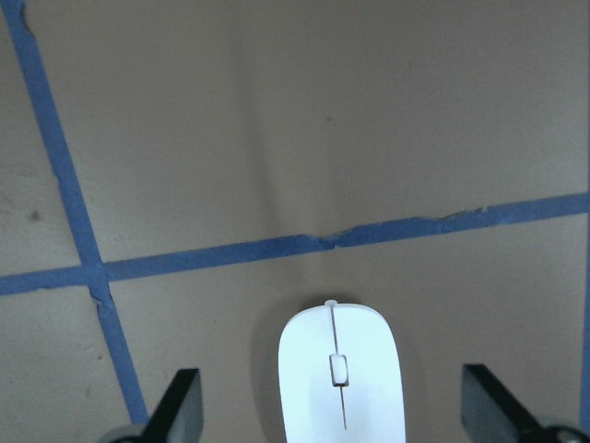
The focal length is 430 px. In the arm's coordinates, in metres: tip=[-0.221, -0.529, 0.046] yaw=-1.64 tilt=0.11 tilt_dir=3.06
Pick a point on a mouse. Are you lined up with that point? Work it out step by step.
Mouse: pixel (341, 389)
Spot straight below the gripper: (322, 329)
Offset right in the picture ≈ 0.008 m
Offset up in the picture ≈ -0.027 m
Picture right, in the arm's axes = (cos(yaw), sin(yaw)) = (cos(-1.64), sin(-1.64)) = (-0.069, -0.998)
Picture up, in the arm's axes = (-sin(yaw), cos(yaw)) = (0.998, -0.069)
Move = offset right × picture right + offset up × picture up = 0.008 × (-0.069, -0.998) + (-0.027) × (0.998, -0.069) = (-0.027, -0.006) m
New position = tip + move = (-0.221, -0.529) + (-0.027, -0.006) = (-0.248, -0.535) m
Length of the move = √((-0.027)² + (-0.006)²) = 0.028 m
Lined up (within 0.02 m)? 0.028 ≥ 0.02, so no
